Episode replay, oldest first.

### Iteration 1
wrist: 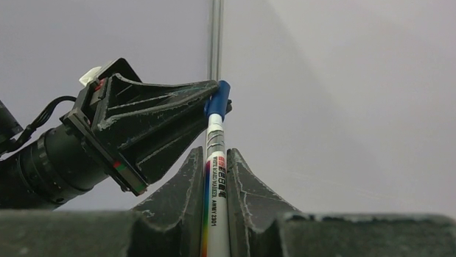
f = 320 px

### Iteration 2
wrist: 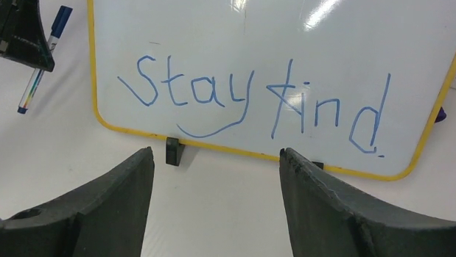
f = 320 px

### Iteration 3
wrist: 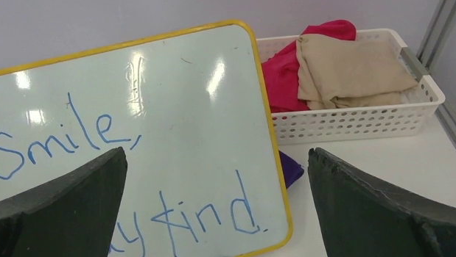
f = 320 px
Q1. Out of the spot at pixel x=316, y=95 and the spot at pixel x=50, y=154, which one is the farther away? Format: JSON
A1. {"value": "spot at pixel x=316, y=95"}

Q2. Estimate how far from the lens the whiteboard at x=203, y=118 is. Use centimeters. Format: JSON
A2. {"value_cm": 35.3}

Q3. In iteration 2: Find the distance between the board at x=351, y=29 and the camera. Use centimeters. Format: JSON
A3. {"value_cm": 28.0}

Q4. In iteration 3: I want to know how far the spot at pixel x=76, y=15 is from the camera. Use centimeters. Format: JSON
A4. {"value_cm": 63.0}

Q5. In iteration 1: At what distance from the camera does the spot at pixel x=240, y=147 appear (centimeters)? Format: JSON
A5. {"value_cm": 95.9}

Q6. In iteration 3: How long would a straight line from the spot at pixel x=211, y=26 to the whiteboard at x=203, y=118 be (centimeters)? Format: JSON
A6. {"value_cm": 9.9}

